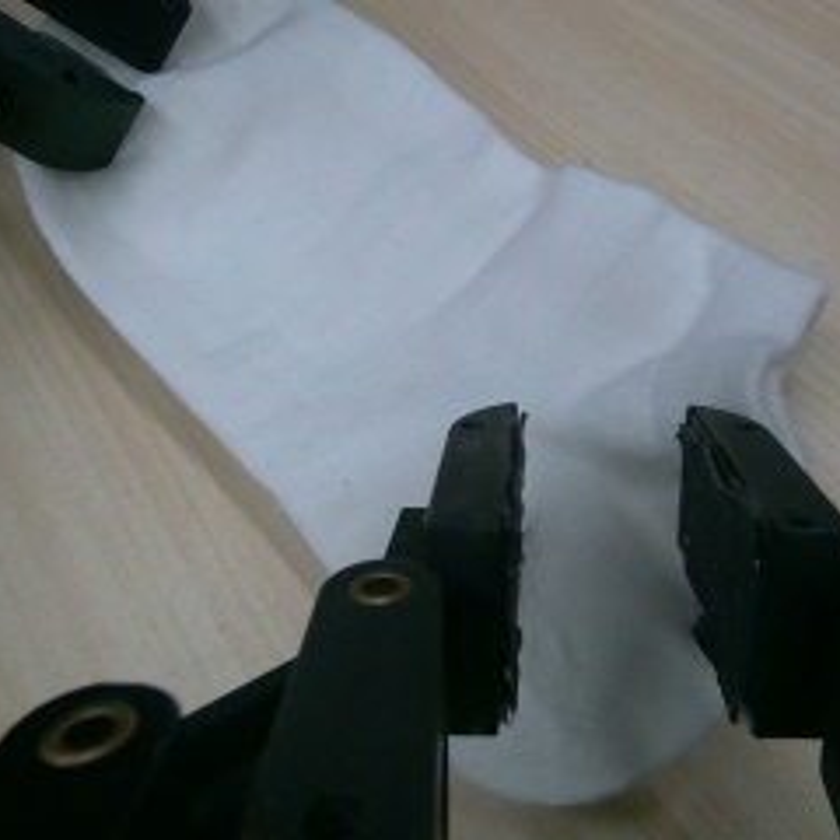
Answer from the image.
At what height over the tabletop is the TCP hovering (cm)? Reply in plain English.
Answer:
I'd estimate 1.8 cm.
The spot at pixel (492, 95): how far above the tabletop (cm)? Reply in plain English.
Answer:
It's 0.0 cm up.
